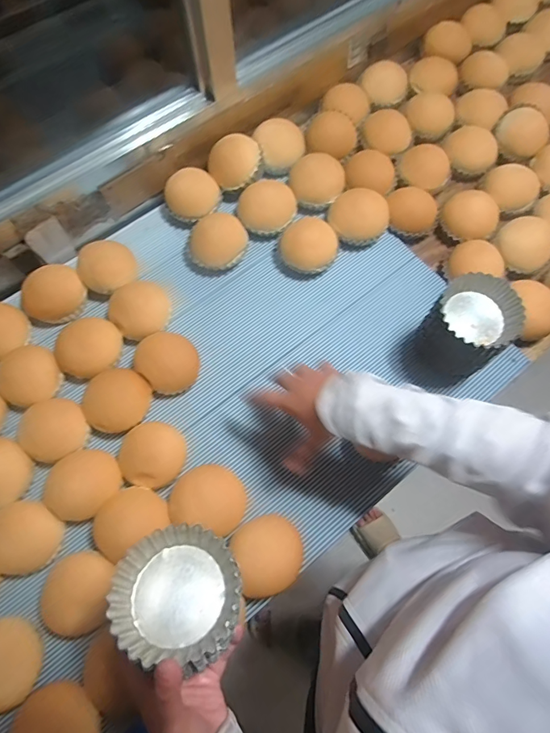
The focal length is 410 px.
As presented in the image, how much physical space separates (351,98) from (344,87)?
0.95 inches

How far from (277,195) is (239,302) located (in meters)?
0.190

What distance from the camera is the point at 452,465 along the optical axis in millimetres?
379

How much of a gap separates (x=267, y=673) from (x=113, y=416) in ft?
3.195

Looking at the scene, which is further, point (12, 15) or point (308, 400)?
point (12, 15)

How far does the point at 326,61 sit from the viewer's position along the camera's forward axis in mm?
760

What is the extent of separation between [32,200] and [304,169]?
16.50 inches

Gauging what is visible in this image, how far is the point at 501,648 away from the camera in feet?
0.648

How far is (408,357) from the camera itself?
621 mm

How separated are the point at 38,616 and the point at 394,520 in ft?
3.235

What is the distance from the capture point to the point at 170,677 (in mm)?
285

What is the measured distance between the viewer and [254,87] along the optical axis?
0.693 metres

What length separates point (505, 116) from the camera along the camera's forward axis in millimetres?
742

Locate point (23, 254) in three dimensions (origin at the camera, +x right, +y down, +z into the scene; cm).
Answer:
(-39.1, -17.4, 63.3)

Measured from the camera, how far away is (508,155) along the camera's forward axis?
74.3 cm

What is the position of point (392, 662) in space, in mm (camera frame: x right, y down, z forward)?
(66, 166, 228)

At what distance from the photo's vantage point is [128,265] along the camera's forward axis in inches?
25.13

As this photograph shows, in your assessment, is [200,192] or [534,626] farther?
[200,192]

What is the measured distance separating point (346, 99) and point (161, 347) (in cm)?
60.4

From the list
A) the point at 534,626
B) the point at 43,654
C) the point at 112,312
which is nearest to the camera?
the point at 534,626

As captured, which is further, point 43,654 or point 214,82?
point 214,82

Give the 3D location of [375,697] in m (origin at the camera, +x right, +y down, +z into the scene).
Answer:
(0.051, 0.169, 0.208)

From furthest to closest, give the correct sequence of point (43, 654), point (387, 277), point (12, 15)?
point (12, 15) > point (387, 277) > point (43, 654)
